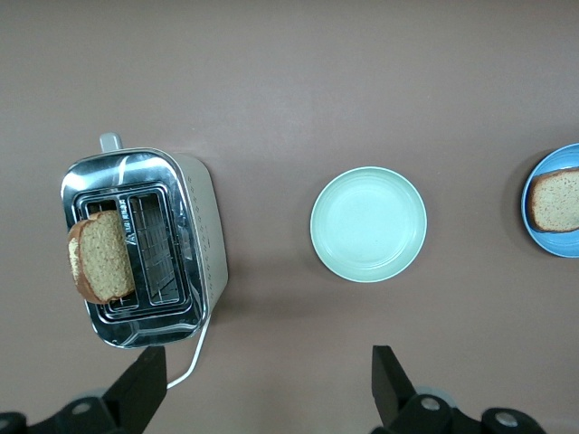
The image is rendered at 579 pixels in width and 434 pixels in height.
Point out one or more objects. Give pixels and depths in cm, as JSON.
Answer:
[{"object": "plate", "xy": [535, 234], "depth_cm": 60.8}]

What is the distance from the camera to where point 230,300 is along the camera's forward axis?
630 millimetres

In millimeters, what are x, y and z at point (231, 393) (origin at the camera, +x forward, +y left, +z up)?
(654, 115, -325)

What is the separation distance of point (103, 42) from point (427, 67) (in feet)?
1.753

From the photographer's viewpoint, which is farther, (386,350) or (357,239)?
(357,239)

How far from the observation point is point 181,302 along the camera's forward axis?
43.8 cm

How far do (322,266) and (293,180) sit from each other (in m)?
0.160

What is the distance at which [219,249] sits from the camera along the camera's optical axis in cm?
55.3

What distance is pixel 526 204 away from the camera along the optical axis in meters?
0.603

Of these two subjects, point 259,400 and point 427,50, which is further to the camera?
point 259,400

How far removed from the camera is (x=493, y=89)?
58.8 centimetres

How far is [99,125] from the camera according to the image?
0.584 meters

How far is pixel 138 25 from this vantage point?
0.564 m

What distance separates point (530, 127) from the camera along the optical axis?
1.960 ft

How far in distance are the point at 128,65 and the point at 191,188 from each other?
28.4 centimetres

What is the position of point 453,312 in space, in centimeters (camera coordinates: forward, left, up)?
(64.0, -29.6, -16.8)

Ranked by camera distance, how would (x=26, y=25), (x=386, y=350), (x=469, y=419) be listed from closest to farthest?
(x=469, y=419) → (x=386, y=350) → (x=26, y=25)

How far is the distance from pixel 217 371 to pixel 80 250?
37.4 cm
